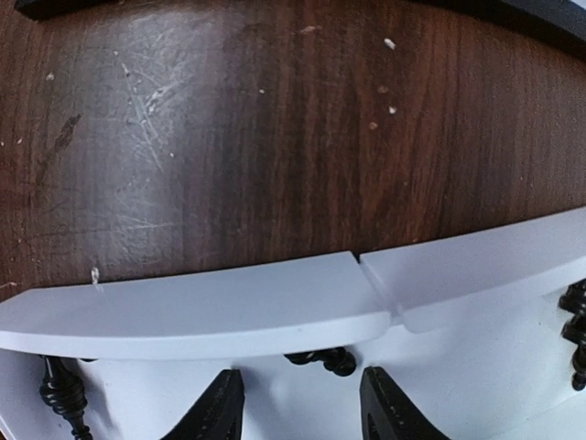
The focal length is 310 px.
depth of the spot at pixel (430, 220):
90 millimetres
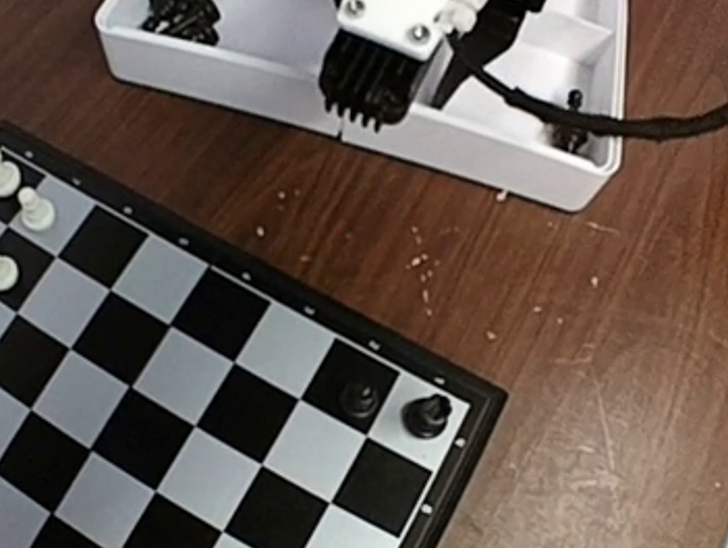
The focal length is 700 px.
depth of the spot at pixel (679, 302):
343 millimetres
